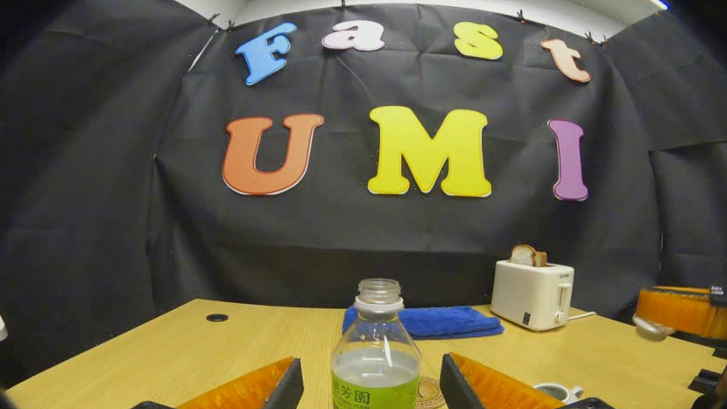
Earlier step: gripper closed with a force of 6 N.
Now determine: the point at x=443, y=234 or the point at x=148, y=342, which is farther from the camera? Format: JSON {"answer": "point at x=443, y=234"}
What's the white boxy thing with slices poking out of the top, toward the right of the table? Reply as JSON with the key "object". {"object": "toaster"}
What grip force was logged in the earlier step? The logged grip force was 6 N.
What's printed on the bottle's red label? The bottle's label is green, not red, and it has Chinese characters on it.
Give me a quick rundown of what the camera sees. A wooden table stands in front of a black cloth backdrop decorated with big colourful letters. On it are an open clear bottle with a green label, some blue fabric and a white toaster with bread sticking out. Orange gripper fingers show at the bottom edge, on either side of the bottle.
